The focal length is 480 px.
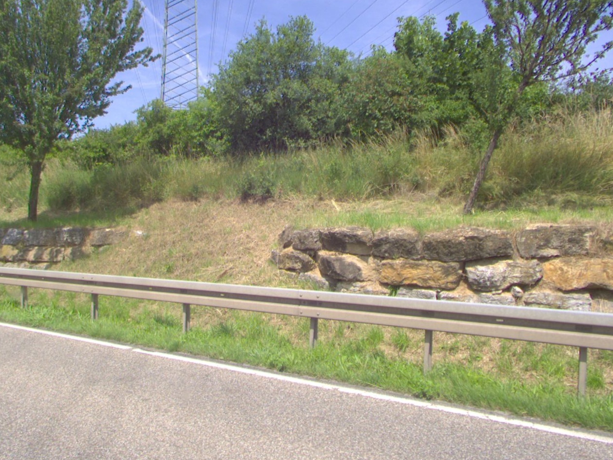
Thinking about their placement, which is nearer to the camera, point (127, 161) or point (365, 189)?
point (365, 189)

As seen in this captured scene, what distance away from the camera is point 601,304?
650 cm

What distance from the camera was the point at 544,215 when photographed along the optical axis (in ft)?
25.9

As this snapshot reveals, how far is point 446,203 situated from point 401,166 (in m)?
1.49

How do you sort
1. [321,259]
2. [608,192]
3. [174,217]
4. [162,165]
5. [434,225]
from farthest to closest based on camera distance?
[162,165] > [174,217] > [608,192] > [321,259] > [434,225]

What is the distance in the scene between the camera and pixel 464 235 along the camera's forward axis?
22.4 feet

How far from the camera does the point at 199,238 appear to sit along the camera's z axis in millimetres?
10882

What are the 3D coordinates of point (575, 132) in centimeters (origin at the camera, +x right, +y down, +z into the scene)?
(541, -191, 1031)

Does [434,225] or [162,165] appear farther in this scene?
[162,165]

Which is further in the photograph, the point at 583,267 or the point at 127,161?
the point at 127,161

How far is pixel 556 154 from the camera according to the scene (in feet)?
31.3

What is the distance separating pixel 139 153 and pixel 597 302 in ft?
48.5

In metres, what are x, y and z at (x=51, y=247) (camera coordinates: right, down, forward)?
(-6.65, 0.44, 11.90)

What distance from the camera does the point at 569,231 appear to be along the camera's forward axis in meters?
6.59

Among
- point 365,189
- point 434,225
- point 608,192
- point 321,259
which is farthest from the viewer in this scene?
point 365,189

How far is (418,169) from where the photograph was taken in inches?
426

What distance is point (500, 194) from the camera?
9.13 meters

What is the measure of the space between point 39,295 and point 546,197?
10.5m

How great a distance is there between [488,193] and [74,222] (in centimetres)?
997

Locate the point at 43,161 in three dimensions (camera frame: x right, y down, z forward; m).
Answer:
(-6.32, -1.59, 10.92)

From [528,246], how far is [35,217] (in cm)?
1277

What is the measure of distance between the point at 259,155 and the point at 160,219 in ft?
12.9

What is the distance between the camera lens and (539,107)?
1145cm
